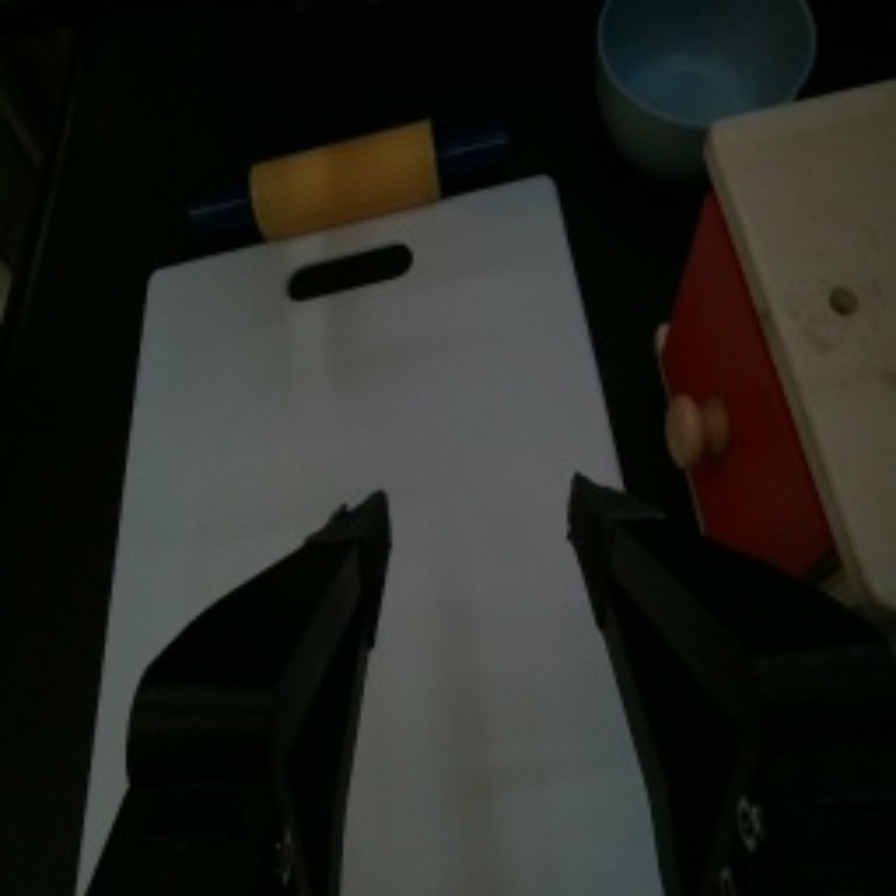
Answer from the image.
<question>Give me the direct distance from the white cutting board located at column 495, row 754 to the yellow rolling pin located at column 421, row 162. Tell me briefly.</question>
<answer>Close to 24.2 cm.</answer>
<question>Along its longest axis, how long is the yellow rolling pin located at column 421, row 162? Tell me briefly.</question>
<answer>I'd guess 19.6 cm.</answer>
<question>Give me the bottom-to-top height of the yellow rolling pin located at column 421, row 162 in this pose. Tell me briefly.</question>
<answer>It stands 3.7 cm high.</answer>
